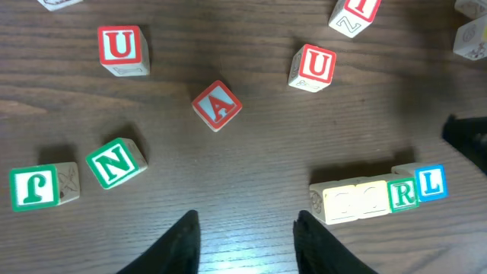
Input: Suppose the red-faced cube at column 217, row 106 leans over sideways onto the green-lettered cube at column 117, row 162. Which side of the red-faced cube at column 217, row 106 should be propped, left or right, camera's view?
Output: Left
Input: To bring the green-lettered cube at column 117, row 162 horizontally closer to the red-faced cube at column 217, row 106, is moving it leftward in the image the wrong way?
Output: Yes
